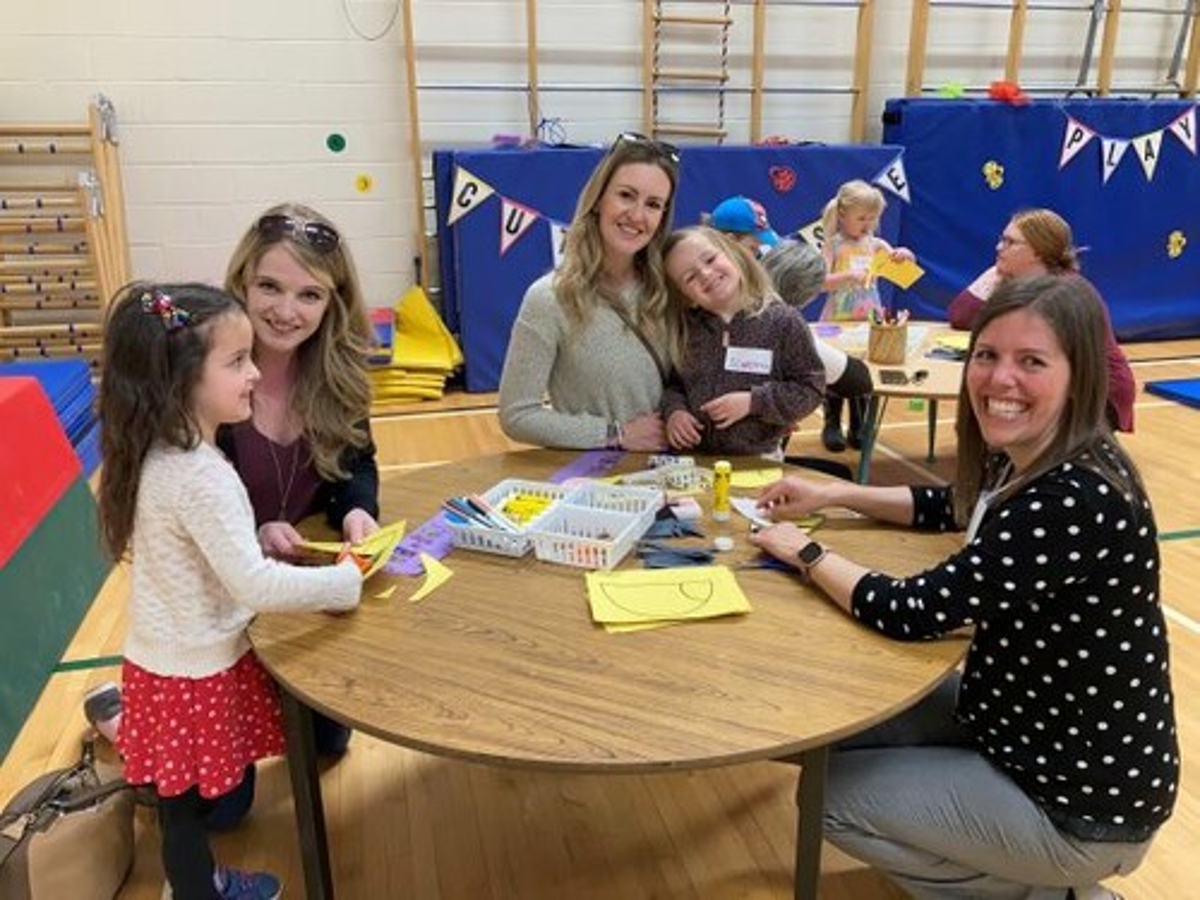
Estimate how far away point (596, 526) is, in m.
1.66
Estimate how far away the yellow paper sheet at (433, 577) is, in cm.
158.7
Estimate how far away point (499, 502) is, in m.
1.67
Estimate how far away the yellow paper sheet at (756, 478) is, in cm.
202.9
